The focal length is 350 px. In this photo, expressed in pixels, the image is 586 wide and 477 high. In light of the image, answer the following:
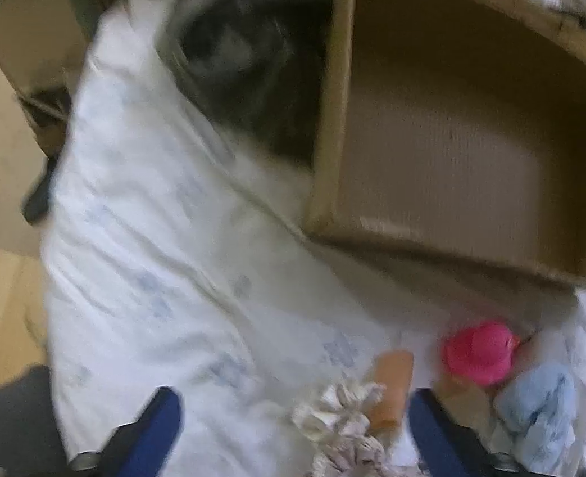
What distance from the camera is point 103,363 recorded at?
0.184 metres

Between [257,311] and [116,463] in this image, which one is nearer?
[116,463]

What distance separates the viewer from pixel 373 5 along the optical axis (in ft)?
0.700

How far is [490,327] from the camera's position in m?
0.189

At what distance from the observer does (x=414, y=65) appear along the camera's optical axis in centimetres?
27.5

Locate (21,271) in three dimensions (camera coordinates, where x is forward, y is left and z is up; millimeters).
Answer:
(509, 517, -37)

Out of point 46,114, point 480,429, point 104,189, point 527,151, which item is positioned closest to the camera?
point 480,429

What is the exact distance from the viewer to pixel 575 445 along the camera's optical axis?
7.45 inches

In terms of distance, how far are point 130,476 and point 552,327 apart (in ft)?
1.069

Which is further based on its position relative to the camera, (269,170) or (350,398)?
(269,170)

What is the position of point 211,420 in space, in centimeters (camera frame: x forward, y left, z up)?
(18.2, 5.0, -10.7)

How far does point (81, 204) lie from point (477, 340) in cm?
29.9

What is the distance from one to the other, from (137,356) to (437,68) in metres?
0.336

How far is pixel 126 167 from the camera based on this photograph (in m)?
0.244

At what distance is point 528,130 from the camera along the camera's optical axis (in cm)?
27.7

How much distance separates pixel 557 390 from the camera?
0.164 meters

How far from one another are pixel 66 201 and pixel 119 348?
0.131 meters

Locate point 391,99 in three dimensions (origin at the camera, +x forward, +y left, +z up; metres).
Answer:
(0.268, -0.081, 0.119)

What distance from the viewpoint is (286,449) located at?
0.586 feet

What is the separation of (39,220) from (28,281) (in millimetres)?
280

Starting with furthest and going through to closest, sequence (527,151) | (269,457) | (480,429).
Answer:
(527,151) > (480,429) > (269,457)

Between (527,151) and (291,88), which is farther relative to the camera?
(527,151)

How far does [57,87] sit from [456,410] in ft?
3.399
